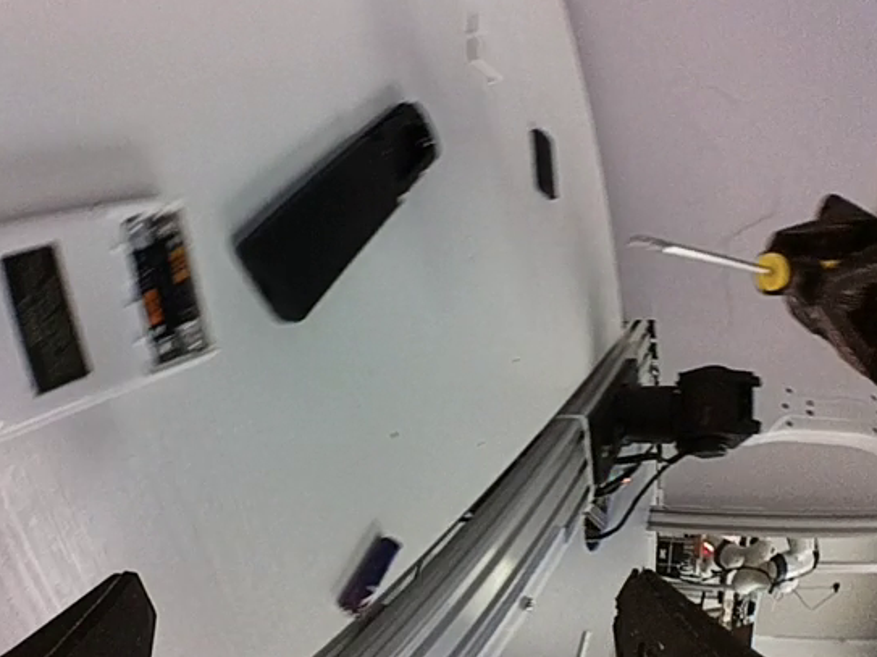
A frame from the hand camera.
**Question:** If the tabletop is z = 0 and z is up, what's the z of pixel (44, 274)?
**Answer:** 0.7 inches

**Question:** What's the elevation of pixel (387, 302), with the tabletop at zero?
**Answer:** 0.0 inches

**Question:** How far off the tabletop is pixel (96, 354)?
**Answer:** 0.7 inches

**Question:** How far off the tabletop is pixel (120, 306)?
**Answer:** 0.7 inches

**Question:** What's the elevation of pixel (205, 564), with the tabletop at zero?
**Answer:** 0.0 inches

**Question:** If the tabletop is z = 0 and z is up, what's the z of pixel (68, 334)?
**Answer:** 0.7 inches

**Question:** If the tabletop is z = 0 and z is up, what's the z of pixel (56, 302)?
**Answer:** 0.7 inches

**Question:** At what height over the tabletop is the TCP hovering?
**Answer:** 4.1 inches

